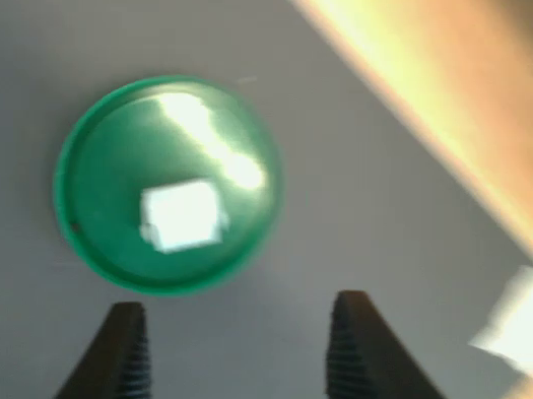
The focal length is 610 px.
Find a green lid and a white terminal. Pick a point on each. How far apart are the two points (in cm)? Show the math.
Green lid: pixel (161, 131), depth ≈ 25.0 cm
White terminal: pixel (184, 215), depth ≈ 24.8 cm
Gap in the image plane ≈ 3.5 cm
Depth gap = 25.0 - 24.8 = 0.2 cm
Straight-line distance = √(gap in the image plane² + depth gap²) = √(3.5² + 0.2²) = 3.5 cm
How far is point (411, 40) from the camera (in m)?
0.258
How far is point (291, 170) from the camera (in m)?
0.261
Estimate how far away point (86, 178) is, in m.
0.249
